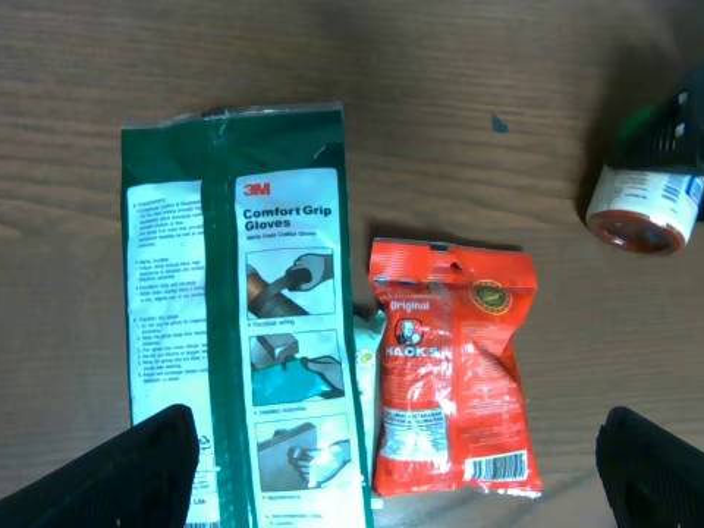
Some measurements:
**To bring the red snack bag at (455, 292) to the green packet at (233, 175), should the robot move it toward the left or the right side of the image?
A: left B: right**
A: left

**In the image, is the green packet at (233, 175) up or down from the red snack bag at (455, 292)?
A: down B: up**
B: up

